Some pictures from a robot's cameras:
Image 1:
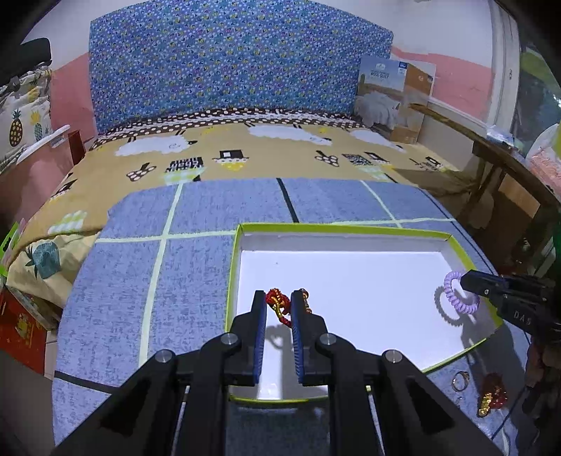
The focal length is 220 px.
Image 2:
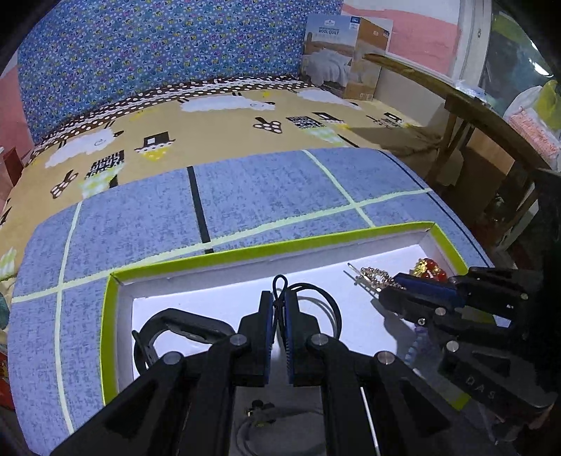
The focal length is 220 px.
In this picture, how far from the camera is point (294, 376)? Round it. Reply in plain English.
Point (294, 376) is at a depth of 0.07 m.
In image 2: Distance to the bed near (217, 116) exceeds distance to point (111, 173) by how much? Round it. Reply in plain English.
The bed near (217, 116) sits deeper in the scene than point (111, 173), by 0.23 m.
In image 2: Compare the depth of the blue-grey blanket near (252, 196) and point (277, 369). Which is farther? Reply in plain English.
Comparing how far the blue-grey blanket near (252, 196) and point (277, 369) are from the camera, the farther is the blue-grey blanket near (252, 196).
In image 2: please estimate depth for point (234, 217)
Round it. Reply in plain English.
Point (234, 217) has a depth from the camera of 0.19 m.
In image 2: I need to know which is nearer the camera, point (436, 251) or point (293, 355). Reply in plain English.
Of point (293, 355) and point (436, 251), the one nearer the lens is point (293, 355).
